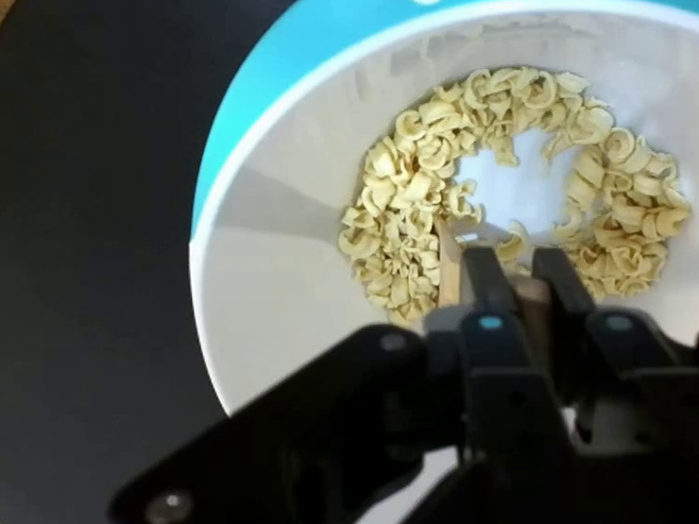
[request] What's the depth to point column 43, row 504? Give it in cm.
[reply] 66.0 centimeters
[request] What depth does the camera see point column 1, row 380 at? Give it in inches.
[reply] 23.0 inches
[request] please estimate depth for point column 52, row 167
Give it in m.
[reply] 0.468 meters
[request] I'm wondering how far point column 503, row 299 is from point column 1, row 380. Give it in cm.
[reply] 55.0 centimeters
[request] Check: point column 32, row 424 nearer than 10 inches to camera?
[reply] no
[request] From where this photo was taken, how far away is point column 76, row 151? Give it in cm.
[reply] 45.7 centimeters
